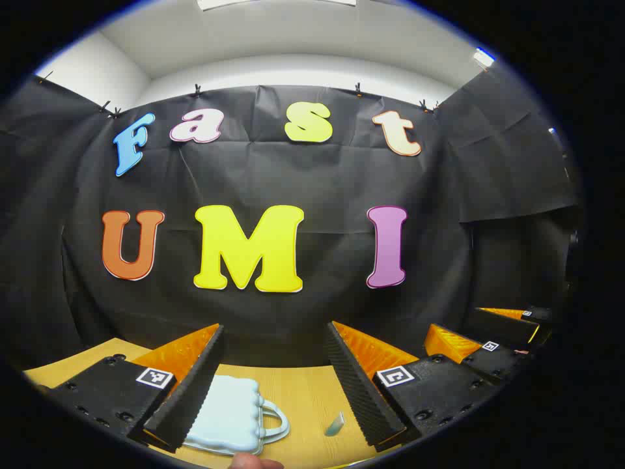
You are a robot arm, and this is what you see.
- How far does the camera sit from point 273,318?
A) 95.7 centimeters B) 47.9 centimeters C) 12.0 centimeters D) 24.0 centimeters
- B) 47.9 centimeters
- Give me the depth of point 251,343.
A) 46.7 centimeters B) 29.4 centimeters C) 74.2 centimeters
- A) 46.7 centimeters
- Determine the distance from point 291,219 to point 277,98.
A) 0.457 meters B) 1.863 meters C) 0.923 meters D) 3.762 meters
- A) 0.457 meters
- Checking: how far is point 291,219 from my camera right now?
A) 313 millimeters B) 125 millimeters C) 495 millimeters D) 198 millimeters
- C) 495 millimeters
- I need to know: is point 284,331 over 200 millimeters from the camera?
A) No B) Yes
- B) Yes
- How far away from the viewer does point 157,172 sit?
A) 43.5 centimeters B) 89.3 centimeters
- A) 43.5 centimeters
